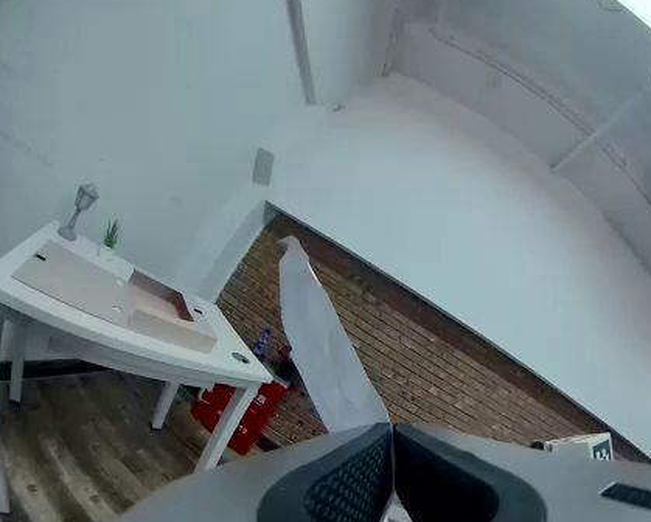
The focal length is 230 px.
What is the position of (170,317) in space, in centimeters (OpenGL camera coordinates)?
(-38.6, -12.1, -54.2)

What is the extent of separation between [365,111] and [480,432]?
2.401m

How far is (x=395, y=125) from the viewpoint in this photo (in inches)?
61.42

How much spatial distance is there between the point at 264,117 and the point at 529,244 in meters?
1.794

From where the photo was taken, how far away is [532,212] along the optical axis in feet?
4.063

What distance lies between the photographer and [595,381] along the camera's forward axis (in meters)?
0.814

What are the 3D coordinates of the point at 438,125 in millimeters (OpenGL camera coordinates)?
(759, 1034, -1517)

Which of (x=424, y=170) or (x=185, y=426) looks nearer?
(x=185, y=426)

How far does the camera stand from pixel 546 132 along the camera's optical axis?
3.938 feet

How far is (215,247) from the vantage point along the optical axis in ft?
4.707

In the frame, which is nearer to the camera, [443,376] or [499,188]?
[443,376]

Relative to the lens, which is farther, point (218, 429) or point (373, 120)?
point (373, 120)

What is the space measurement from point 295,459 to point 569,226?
211.3 centimetres

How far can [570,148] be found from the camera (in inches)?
43.73

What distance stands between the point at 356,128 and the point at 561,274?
5.751 ft

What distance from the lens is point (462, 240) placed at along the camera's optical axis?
4.149 ft

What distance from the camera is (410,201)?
1380mm
